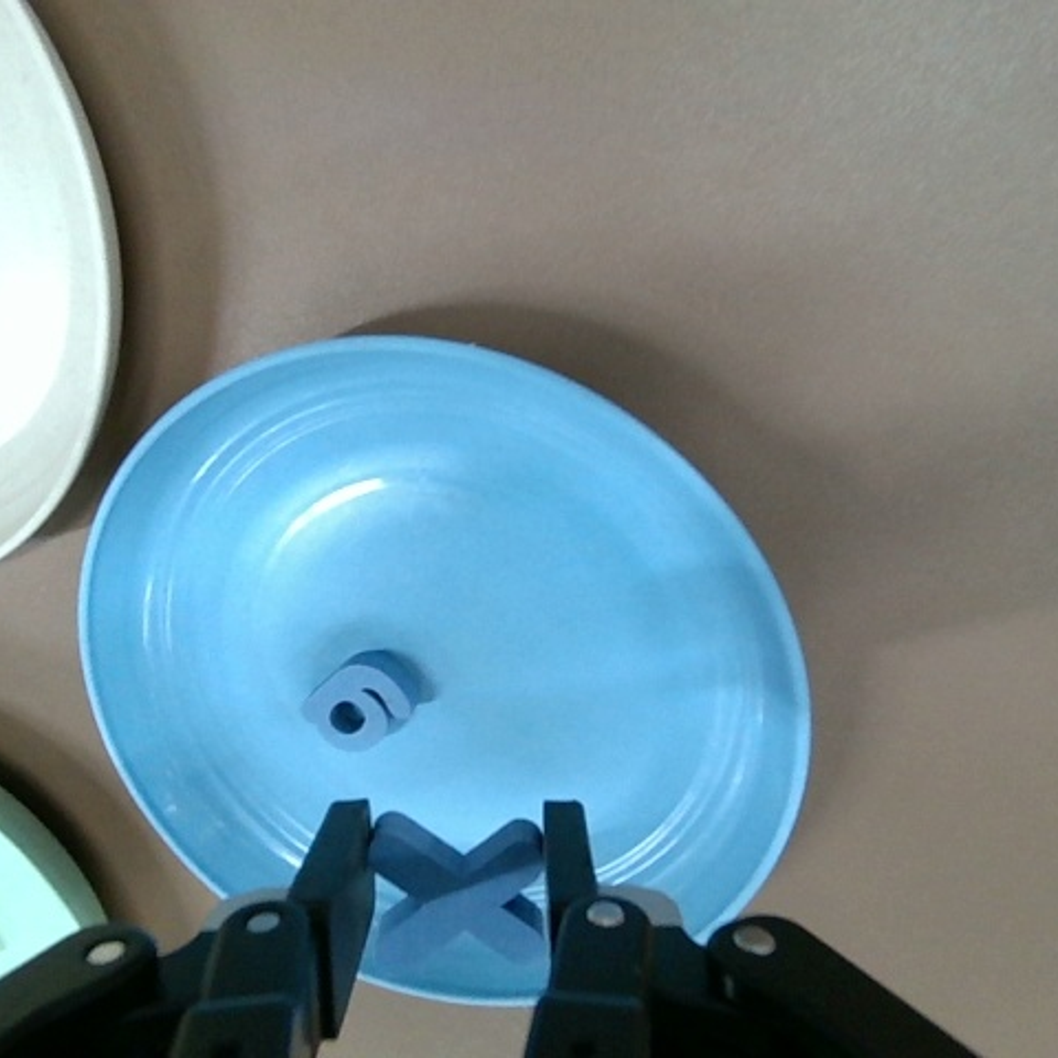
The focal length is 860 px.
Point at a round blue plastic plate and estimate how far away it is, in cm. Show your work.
Pixel: (441, 505)
Edges: (83, 595), (801, 658)
Span in pixels = √((801 - 83)² + (658 - 595)²) = 721 px
True span ≈ 18.7 cm
Distance = focal length · true span / span in pixels = 860 · 18.7 / 721 = 22.3 cm
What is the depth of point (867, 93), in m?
0.173
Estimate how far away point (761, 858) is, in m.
0.212
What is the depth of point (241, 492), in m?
0.228
